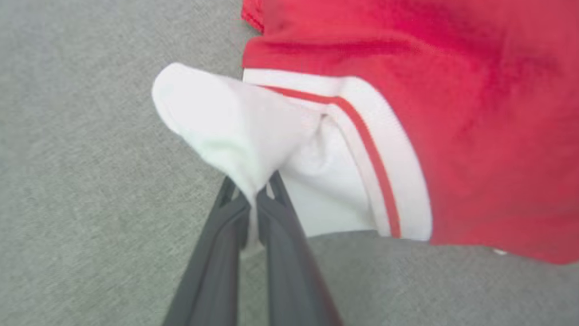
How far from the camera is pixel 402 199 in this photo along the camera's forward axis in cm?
11.2

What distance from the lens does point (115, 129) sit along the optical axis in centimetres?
15.1

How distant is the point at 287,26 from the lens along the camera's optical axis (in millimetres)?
134

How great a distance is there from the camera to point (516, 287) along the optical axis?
5.97 inches

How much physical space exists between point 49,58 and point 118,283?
0.155 m

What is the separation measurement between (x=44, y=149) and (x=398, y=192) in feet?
0.611

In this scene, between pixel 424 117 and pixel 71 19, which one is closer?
pixel 424 117

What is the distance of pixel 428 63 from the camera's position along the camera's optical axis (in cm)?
11.3

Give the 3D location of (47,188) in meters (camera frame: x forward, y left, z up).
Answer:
(0.140, 0.131, -0.015)

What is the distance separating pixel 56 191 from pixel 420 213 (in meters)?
0.177

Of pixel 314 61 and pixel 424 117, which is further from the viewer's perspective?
pixel 314 61

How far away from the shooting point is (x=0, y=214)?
0.442 feet

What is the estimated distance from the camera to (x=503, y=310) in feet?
0.486

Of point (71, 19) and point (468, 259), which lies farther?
point (71, 19)

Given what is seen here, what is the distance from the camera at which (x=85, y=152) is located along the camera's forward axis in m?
0.147

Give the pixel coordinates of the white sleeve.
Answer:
(236,124)

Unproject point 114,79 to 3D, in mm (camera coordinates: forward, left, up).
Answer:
(162, 109, 52)

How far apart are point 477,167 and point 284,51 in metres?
0.096
